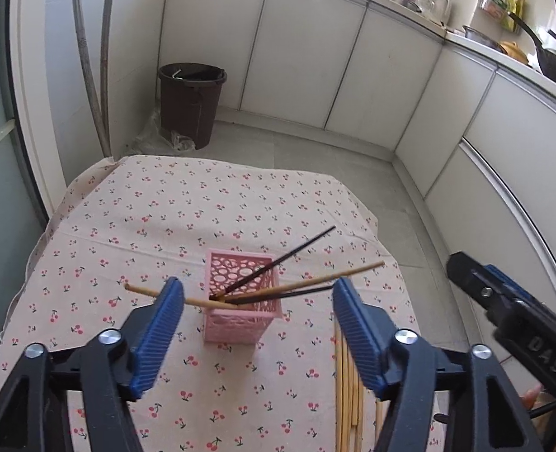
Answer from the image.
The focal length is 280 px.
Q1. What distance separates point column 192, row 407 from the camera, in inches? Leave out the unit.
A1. 10.0

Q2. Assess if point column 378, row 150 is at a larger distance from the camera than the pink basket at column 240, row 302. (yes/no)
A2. yes

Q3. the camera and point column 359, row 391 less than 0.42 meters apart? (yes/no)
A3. yes

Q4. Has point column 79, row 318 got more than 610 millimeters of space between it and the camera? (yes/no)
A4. no

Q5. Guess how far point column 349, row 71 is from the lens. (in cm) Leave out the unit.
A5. 103.9

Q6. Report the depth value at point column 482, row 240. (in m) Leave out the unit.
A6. 0.721

